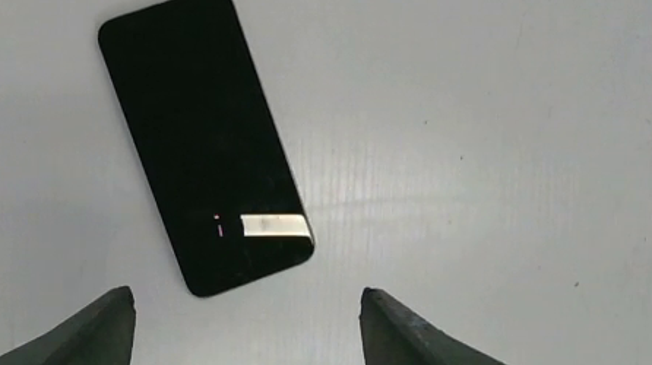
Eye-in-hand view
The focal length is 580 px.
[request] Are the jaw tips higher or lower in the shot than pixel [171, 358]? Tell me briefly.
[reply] The jaw tips are higher in the shot.
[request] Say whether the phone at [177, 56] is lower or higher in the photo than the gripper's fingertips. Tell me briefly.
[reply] In the photo, the phone at [177, 56] appears higher than the gripper's fingertips.
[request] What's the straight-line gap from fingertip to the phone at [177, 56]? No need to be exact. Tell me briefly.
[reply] The phone at [177, 56] sits 8 inches from the gripper's fingertips.
